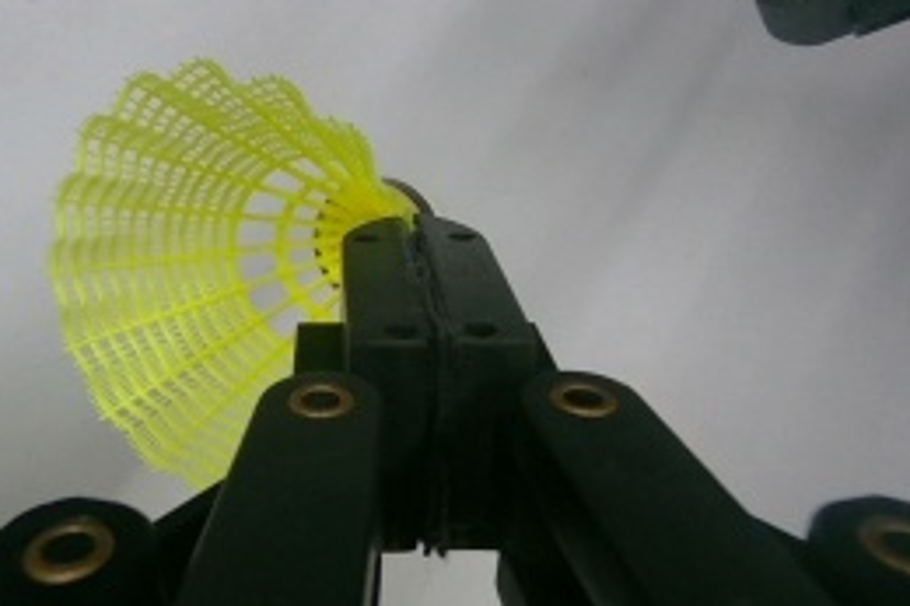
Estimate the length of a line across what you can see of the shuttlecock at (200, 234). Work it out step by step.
True span ≈ 7.8 cm
Endpoints: (91, 386), (299, 100)
Span in pixels = √((299 - 91)² + (386 - 100)²) = 354 px
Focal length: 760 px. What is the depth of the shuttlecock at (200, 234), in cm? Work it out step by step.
Distance from the camera = focal length × true span / span in pixels = 760 × 7.8 / 354 = 16.7 cm
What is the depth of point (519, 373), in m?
0.089
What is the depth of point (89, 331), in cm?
16.8
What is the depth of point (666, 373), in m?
0.272
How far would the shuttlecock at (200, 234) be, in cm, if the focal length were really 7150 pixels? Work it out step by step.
Distance from the camera = focal length × true span / span in pixels = 7150 × 7.8 / 354 = 157.5 cm
